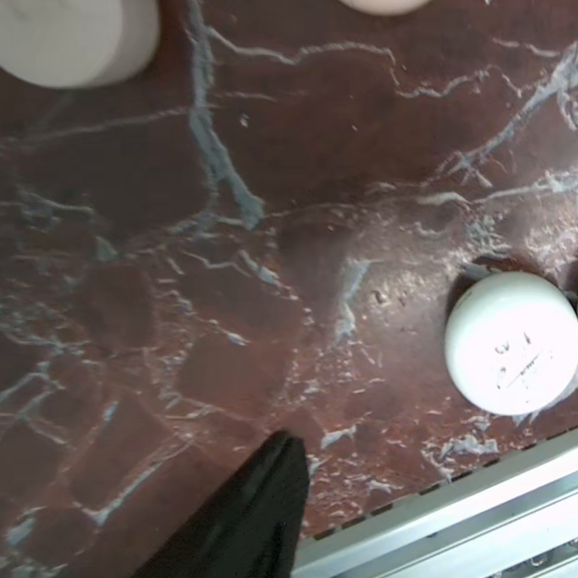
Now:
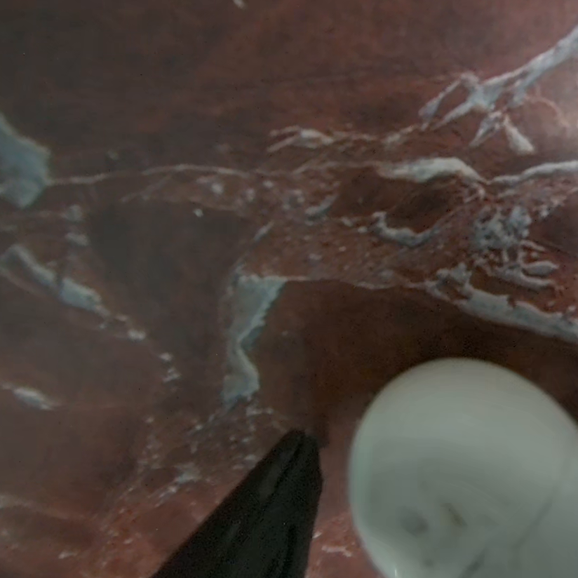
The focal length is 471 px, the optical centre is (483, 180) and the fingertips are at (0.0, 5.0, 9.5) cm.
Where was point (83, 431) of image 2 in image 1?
[259, 360]
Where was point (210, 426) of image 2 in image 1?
[327, 353]
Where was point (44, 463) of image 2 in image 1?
[235, 382]
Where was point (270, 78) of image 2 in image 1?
[367, 160]
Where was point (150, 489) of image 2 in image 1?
[290, 398]
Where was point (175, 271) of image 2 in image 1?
[316, 260]
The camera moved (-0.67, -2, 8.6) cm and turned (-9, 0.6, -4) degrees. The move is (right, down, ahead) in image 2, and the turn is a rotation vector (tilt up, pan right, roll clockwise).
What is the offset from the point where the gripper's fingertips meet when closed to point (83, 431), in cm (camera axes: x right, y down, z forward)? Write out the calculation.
Match in image 1: (259, 360)
Lens distortion: small
Corrected for the turn = (259, 360) rotated by (9, -0.6, 4) degrees = (254, 265)
Disparity in x = 254 - 83 = 171 px
Pixels from centre = 254 - 483 = -229 px
Depth = (focal length * move right - pixels from centre * move ahead) / disparity = (471 * (-0.67) - (-229) * 8.6) / 171 = (-315.57 - (-1969.4)) / 171 = 1653.83 / 171 = 9.7 cm
Right of the camera ~ -8.2 cm
Down from the camera ~ 4.8 cm
Offset = (right, down, depth) - fingertips = (-8.2, 4.8, 9.7) - (0.0, 5.0, 9.5) = (-8.2, -0.2, 0.2) cm
Is that point where the fingertips would close? no
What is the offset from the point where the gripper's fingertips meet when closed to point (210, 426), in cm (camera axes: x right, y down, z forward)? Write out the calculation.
Match in image 1: (327, 353)
Lens distortion: small
Corrected for the turn = (327, 353) rotated by (9, -0.6, 4) degrees = (319, 263)
Disparity in y = 263 - 426 = -163 px
Pixels from centre = 263 - 180 = 83 px
Depth = (focal length * move down - pixels from centre * move ahead) / disparity = (471 * (-2) - 83 * 8.6) / (-163) = (-942 - 713.8) / (-163) = -1655.8 / (-163) = 10.2 cm
Right of the camera ~ -5.9 cm
Down from the camera ~ 5.0 cm
Offset = (right, down, depth) - fingertips = (-5.9, 5.0, 10.2) - (0.0, 5.0, 9.5) = (-5.9, 0.0, 0.7) cm
Is that point where the fingertips would close? no
